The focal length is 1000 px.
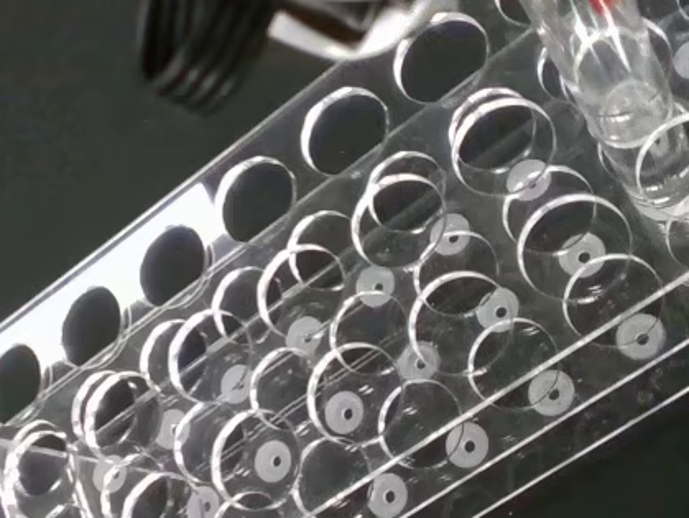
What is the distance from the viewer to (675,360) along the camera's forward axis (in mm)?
235

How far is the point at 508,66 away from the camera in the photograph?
0.780 ft

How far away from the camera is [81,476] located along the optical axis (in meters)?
0.28

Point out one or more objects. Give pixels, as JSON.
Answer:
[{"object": "rack", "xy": [311, 430]}, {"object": "pinched tube", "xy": [601, 48]}]

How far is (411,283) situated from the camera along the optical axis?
0.847ft

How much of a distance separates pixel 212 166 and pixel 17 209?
151 mm

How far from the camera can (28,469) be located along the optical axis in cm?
27.7

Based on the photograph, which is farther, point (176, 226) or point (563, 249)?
point (563, 249)

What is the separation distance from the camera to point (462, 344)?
9.98 inches

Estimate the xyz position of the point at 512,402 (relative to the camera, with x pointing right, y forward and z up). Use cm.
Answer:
(4.1, 24.6, -3.5)

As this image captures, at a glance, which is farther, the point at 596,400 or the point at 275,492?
the point at 275,492

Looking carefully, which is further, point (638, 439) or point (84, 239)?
point (84, 239)

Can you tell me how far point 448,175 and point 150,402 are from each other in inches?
4.32

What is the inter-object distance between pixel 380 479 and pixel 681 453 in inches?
2.82

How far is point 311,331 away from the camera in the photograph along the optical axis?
0.27m

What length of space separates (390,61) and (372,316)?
0.257ft

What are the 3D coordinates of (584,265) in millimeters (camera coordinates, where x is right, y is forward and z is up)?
(58, 246, -2)

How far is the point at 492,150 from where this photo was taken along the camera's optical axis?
259 millimetres
